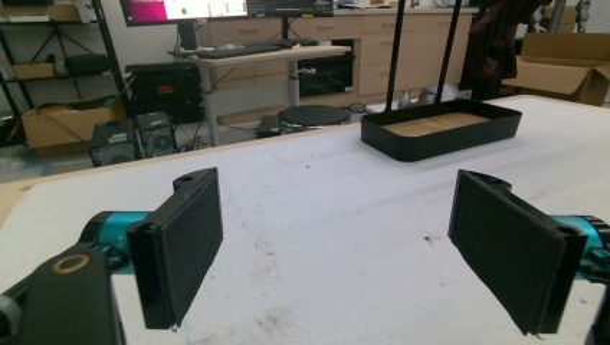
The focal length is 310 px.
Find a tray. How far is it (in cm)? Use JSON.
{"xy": [413, 140], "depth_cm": 34.5}
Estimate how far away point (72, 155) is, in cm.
209.3
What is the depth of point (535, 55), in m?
1.656
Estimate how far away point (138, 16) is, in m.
1.375
